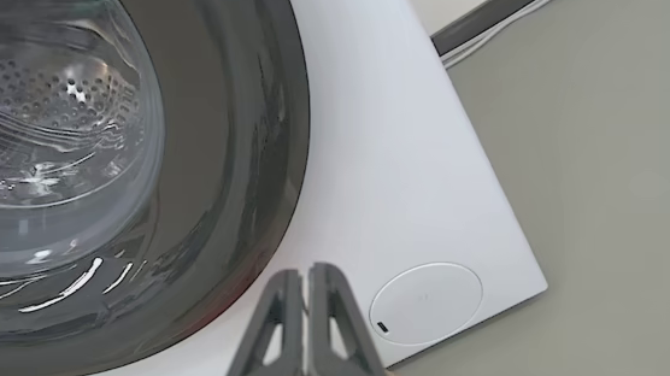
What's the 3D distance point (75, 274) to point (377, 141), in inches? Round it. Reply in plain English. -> I'd say 10 inches.
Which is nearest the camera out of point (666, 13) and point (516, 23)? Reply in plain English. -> Point (666, 13).
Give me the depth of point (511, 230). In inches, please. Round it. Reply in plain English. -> Approximately 21 inches.
